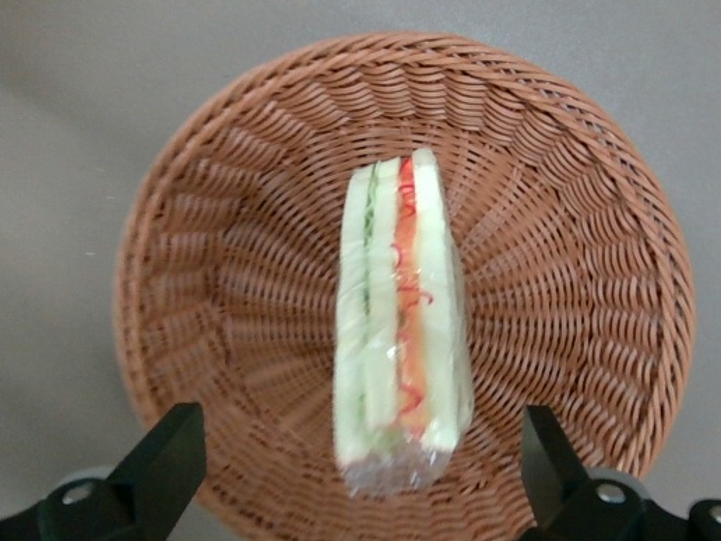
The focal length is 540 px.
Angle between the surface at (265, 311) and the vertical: 87 degrees
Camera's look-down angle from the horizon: 75 degrees
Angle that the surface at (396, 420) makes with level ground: 28 degrees
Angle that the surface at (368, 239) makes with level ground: 47 degrees
